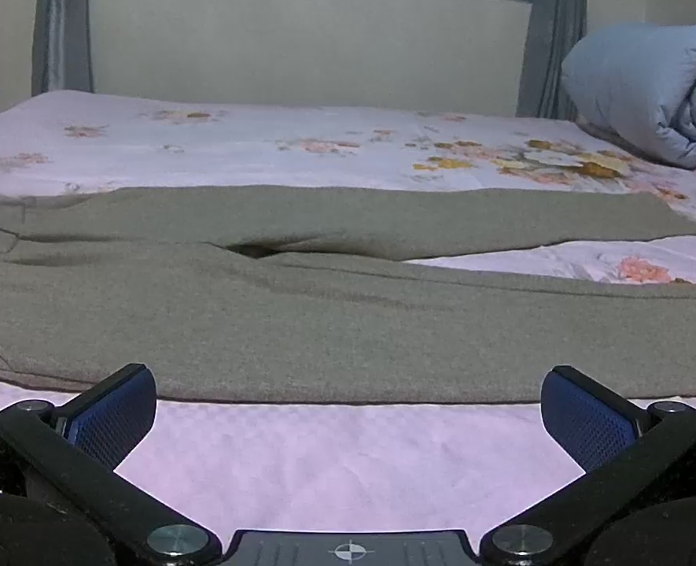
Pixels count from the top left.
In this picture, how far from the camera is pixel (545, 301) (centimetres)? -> 47.7 cm.
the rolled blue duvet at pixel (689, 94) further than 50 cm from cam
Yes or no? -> Yes.
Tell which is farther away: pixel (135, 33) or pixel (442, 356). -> Pixel (135, 33).
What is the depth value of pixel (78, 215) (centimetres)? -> 56.6 cm.
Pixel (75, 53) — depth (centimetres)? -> 167.1 cm.
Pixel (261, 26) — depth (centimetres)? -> 182.7 cm.
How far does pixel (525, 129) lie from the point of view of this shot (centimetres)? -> 136.9 cm.
